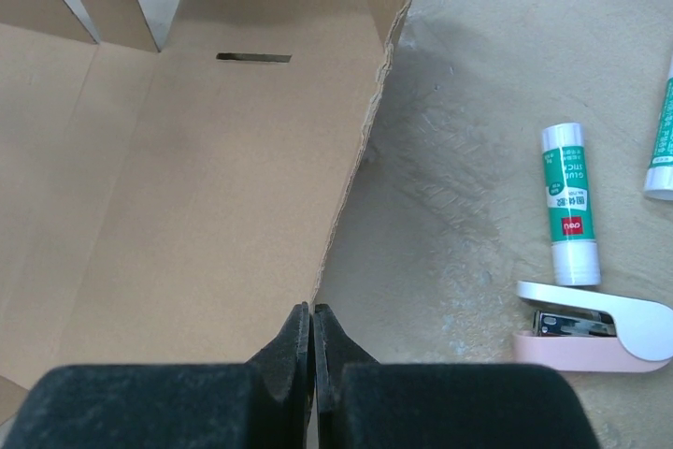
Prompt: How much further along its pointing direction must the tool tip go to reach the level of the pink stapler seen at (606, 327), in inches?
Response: Approx. 0.5 inches

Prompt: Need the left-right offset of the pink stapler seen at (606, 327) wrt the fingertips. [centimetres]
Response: 13.6 centimetres to the right

